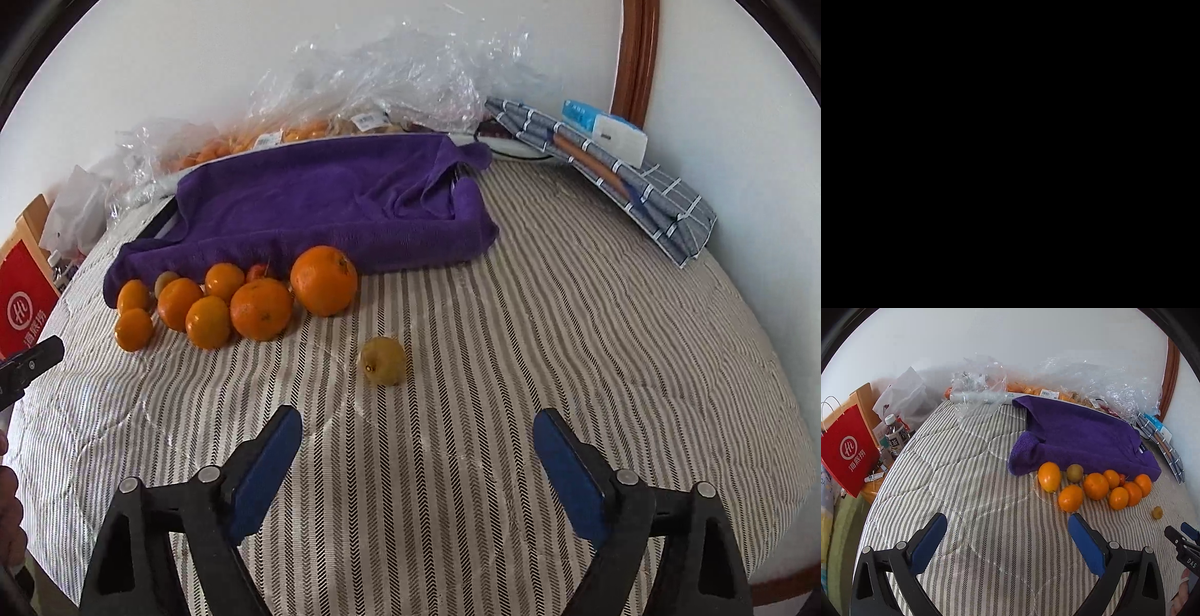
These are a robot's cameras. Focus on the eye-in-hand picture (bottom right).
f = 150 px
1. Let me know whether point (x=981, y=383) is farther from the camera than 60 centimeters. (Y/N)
N.
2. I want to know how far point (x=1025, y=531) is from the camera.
Maybe 15.4 centimeters.
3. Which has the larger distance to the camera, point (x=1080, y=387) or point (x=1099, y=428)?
Point (x=1080, y=387) is further.
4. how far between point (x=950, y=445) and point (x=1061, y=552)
roughly 24.1 centimeters
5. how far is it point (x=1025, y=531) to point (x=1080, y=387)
My estimate is 47.9 centimeters.
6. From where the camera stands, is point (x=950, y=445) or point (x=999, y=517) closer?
That's point (x=999, y=517).
